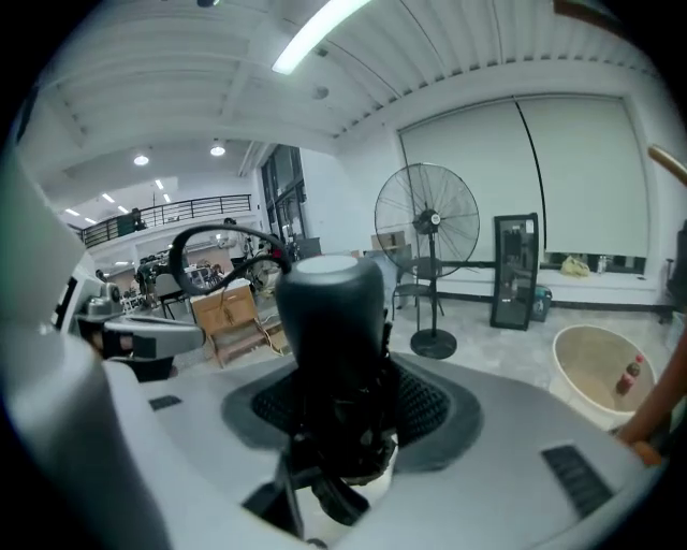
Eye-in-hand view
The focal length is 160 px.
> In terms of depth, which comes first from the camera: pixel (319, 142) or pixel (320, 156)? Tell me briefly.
Pixel (319, 142) is nearer the lens.
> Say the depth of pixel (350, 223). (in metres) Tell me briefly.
The depth is 2.98m.
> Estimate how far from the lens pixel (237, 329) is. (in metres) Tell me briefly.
I'd estimate 1.68m.
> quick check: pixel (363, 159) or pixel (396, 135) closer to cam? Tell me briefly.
Pixel (396, 135), it seems.
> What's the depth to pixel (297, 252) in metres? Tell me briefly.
Close to 2.69m.
